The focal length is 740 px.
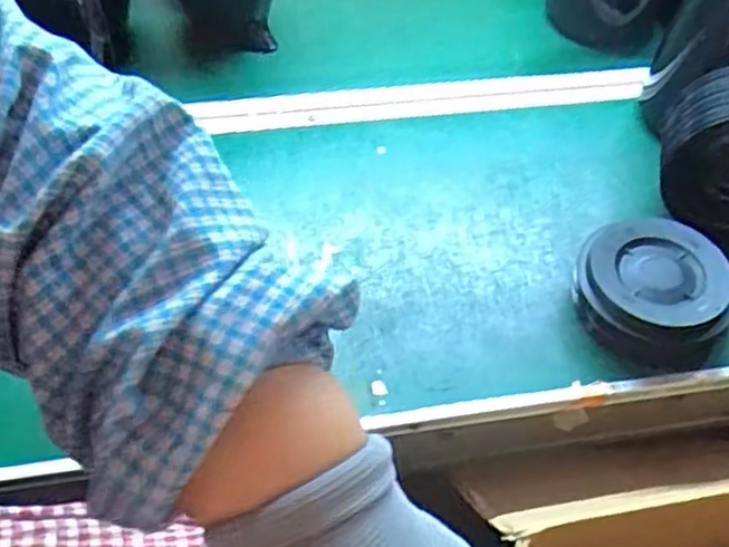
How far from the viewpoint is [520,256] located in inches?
25.68

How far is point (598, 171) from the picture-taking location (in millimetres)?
722

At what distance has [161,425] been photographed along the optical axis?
0.212 m

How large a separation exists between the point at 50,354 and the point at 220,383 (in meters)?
0.058

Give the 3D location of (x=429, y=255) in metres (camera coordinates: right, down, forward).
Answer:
(0.057, -0.016, 0.649)

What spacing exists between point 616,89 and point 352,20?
30.7 centimetres

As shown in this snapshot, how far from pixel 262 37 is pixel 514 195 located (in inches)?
12.50

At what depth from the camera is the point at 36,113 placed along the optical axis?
237 millimetres

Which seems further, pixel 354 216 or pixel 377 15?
pixel 377 15

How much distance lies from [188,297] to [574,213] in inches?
21.05

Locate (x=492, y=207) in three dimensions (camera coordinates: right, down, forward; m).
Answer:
(0.118, -0.061, 0.682)

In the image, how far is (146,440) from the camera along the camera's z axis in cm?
21.0

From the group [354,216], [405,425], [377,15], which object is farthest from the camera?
[377,15]

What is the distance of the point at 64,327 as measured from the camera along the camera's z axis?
0.229 meters

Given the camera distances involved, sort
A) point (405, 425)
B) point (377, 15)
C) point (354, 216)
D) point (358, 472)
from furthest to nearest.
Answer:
point (377, 15), point (354, 216), point (405, 425), point (358, 472)

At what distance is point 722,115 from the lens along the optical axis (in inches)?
24.47

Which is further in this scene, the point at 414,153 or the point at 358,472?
the point at 414,153

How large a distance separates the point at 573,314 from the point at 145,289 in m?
0.469

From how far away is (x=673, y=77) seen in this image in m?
0.740

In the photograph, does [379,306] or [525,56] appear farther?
[525,56]

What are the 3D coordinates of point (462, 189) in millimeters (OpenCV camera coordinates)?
(91, -78, 691)

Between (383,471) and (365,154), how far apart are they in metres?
0.518

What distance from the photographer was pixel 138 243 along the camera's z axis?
9.24 inches
